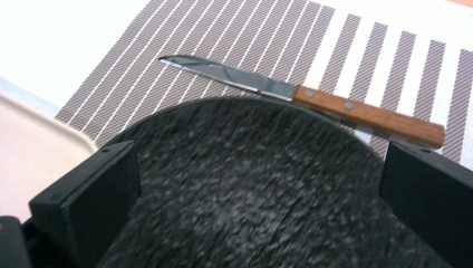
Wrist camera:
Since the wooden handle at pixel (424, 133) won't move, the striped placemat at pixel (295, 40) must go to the right in the image to meet it.
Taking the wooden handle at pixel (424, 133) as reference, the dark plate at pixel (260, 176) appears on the left side in the photo.
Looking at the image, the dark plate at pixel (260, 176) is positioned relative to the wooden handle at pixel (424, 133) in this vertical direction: down.
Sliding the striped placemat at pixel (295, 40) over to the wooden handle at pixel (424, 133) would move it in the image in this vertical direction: down.
